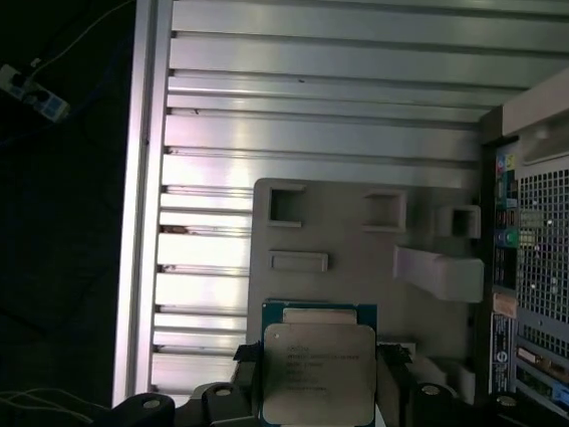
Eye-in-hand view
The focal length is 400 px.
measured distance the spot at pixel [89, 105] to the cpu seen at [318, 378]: 131.2 centimetres
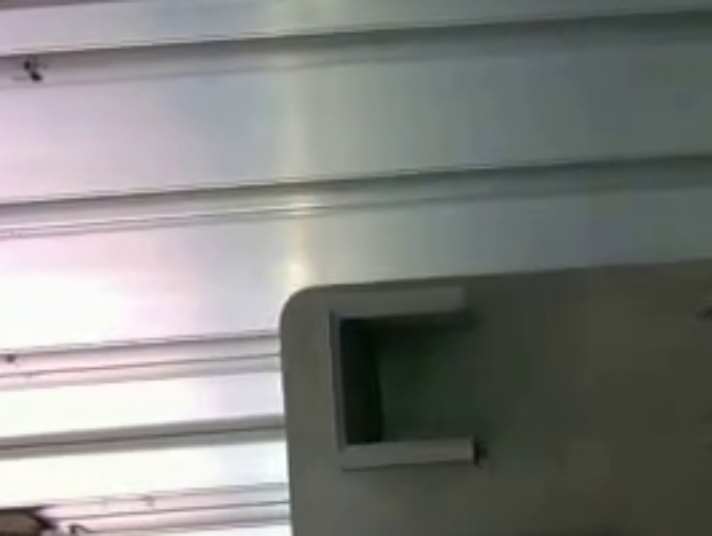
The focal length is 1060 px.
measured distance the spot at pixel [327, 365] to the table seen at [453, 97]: 9.1 centimetres
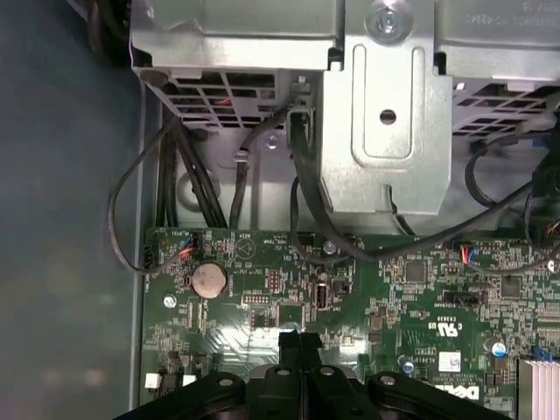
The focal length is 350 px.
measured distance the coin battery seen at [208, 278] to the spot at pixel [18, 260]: 10.5 centimetres
